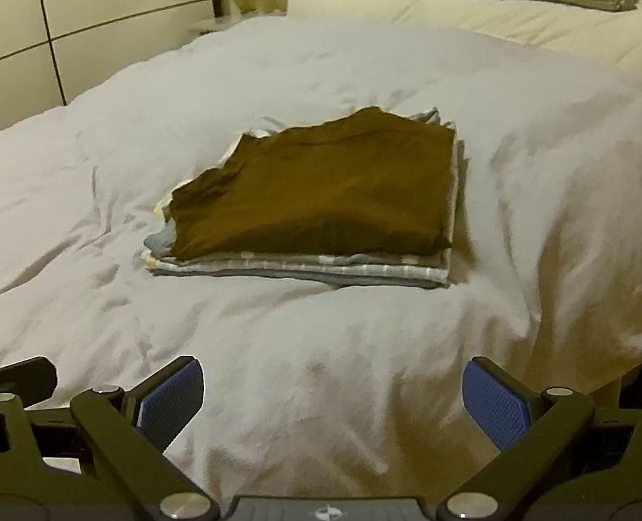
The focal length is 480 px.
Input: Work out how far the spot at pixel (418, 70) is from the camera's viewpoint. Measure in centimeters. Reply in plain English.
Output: The distance between the lens and the spot at pixel (418, 70) is 79.0 cm.
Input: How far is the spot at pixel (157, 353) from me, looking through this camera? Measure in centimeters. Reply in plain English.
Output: The distance between the lens and the spot at pixel (157, 353) is 38.2 cm.
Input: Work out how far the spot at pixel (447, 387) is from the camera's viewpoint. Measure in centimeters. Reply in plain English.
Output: The picture puts the spot at pixel (447, 387) at a depth of 35.0 cm.
